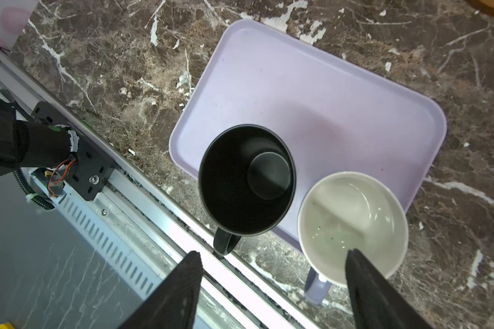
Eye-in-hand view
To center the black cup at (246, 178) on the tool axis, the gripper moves 3.0 cm to the left and 7.6 cm down.
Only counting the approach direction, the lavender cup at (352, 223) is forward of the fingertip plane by 11.8 cm.
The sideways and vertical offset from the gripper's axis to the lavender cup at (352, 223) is 9.7 cm to the right and 10.5 cm down.
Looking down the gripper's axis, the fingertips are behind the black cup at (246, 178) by 16.3 cm.
